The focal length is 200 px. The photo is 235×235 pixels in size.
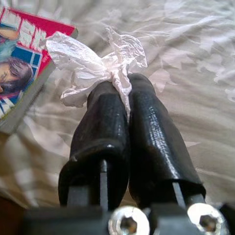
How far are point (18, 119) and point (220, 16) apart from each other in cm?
28.6

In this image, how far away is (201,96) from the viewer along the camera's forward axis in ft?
0.68

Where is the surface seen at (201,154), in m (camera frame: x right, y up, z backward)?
(0.077, -0.034, -0.180)

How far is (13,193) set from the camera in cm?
20.5

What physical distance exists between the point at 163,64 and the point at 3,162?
20.7cm

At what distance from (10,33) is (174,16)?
219mm

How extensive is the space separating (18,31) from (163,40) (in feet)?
0.60

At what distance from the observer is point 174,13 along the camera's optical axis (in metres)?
0.27

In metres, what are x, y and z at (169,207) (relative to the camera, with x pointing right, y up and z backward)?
(0.015, -0.026, -0.056)

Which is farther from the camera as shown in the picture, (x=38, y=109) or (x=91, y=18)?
(x=91, y=18)

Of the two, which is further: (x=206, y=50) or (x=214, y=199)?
(x=206, y=50)

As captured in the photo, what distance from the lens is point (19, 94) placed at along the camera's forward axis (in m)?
0.20

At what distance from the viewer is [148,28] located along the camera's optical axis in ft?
0.85

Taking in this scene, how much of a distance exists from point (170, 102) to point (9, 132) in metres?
0.16

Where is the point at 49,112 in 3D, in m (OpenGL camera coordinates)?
(-0.071, 0.005, -0.203)

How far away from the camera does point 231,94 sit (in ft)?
0.68

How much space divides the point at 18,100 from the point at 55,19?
5.37 inches

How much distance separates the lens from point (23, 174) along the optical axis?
0.20m

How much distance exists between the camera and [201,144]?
0.604ft

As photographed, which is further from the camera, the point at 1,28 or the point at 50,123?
the point at 1,28

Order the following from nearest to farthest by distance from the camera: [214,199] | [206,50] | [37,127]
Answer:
[214,199], [37,127], [206,50]

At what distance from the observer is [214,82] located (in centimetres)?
21.6

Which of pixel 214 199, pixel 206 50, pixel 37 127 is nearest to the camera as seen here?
pixel 214 199
